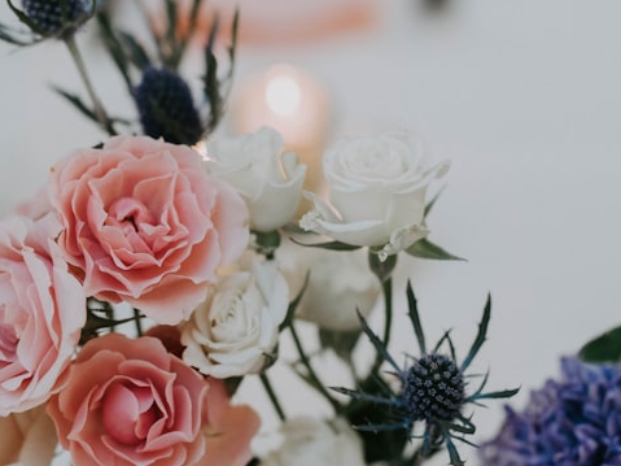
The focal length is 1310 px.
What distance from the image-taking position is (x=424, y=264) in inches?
37.4

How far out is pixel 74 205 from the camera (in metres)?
0.44

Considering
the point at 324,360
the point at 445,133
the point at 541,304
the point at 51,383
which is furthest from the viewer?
the point at 445,133

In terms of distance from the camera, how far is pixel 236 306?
461 millimetres

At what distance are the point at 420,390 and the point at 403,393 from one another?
1cm

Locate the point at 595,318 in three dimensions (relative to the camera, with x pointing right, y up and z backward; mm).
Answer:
(190, -57, -872)

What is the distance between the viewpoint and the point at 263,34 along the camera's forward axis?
118cm

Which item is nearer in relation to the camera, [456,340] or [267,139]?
[267,139]

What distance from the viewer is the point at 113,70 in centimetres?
114

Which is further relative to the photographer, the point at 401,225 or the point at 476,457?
the point at 476,457

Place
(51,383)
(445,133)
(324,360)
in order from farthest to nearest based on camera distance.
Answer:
(445,133) → (324,360) → (51,383)

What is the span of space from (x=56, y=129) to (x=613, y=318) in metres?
0.50

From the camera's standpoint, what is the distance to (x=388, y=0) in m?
1.21

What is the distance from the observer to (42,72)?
3.77ft

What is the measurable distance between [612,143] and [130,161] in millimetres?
709

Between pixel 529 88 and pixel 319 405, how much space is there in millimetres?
464

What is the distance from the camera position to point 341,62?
1.16 m

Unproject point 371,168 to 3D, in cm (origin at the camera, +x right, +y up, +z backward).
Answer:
(2, 2, -46)

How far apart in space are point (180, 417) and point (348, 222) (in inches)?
3.5

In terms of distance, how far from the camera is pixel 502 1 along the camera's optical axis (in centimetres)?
120

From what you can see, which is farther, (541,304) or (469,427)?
(541,304)

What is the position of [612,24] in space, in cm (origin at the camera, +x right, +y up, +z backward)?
(27, 19, -118)

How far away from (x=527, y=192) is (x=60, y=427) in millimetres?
632
